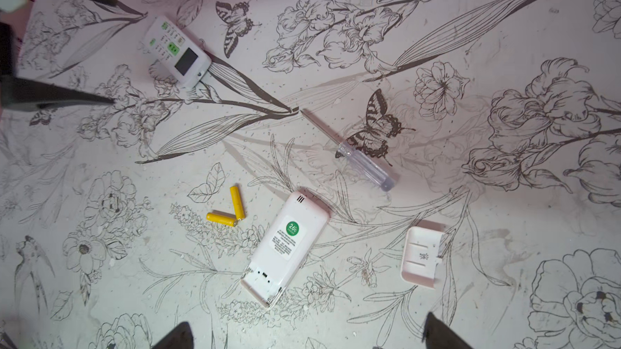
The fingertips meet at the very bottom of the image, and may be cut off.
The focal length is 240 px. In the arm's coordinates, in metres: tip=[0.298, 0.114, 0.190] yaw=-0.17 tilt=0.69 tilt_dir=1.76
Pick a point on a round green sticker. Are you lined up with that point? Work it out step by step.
Round green sticker: at (293, 227)
Spot straight below the gripper: (351, 276)
Error right in the image ~ -0.062 m
Error up in the image ~ 0.052 m
Image right, in the arm's axes = (cos(yaw), sin(yaw)) = (cos(-0.17), sin(-0.17)) = (0.986, -0.169)
Image up, in the arm's axes = (-sin(yaw), cos(yaw)) = (0.169, 0.986)
Move = error right * image right + error up * image up = -0.062 * (0.986, -0.169) + 0.052 * (0.169, 0.986) = (-0.052, 0.062) m
New position = tip + move = (0.298, 0.114) + (-0.052, 0.062) = (0.246, 0.176) m
Length of the move = sqrt((-0.052)**2 + 0.062**2) = 0.081 m
Lined up (within 0.02 m)? 0.081 >= 0.02, so no
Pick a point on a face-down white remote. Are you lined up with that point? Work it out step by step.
Face-down white remote: at (287, 247)
Spot straight below the gripper: (351, 276)
Error right in the image ~ -0.069 m
Error up in the image ~ 0.032 m
Image right, in the arm's axes = (cos(yaw), sin(yaw)) = (cos(-0.17), sin(-0.17)) = (0.986, -0.169)
Image up, in the arm's axes = (-sin(yaw), cos(yaw)) = (0.169, 0.986)
Move = error right * image right + error up * image up = -0.069 * (0.986, -0.169) + 0.032 * (0.169, 0.986) = (-0.063, 0.043) m
New position = tip + move = (0.298, 0.114) + (-0.063, 0.043) = (0.235, 0.157) m
Length of the move = sqrt((-0.063)**2 + 0.043**2) = 0.076 m
Lined up (within 0.02 m)? 0.076 >= 0.02, so no
